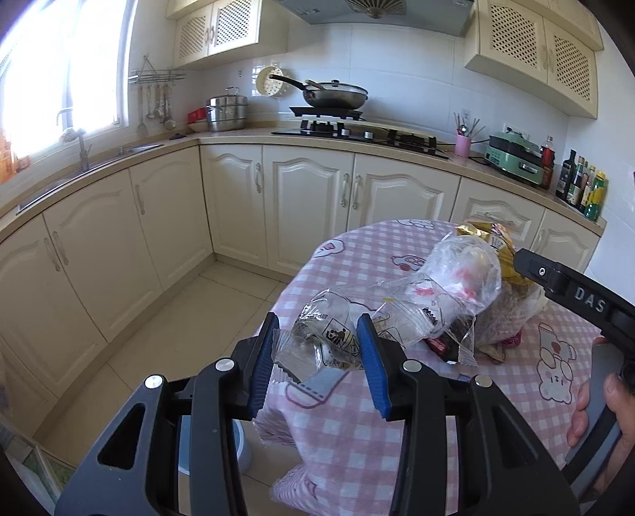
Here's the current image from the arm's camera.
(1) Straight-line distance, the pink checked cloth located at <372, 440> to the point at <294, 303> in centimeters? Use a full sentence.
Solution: The pink checked cloth located at <372, 440> and the point at <294, 303> sit about 16 cm from each other.
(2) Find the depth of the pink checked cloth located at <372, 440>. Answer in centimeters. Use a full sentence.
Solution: By my estimate, the pink checked cloth located at <372, 440> is 14 cm from the camera.
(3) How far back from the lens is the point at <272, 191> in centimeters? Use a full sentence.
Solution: Seen from the camera, the point at <272, 191> lies at a depth of 107 cm.
